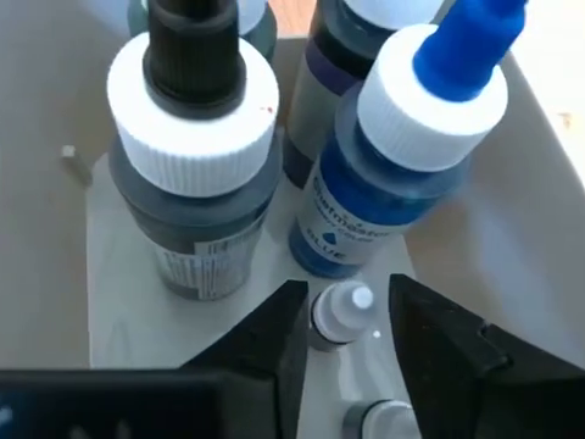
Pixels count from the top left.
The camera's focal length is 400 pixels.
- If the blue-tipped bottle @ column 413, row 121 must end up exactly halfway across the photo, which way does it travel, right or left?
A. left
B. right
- A. left
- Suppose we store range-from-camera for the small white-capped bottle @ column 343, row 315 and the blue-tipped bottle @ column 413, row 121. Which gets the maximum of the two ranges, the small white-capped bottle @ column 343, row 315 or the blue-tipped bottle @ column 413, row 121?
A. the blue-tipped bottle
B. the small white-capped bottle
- B. the small white-capped bottle
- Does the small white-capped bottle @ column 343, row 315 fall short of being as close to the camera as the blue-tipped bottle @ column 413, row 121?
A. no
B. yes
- B. yes
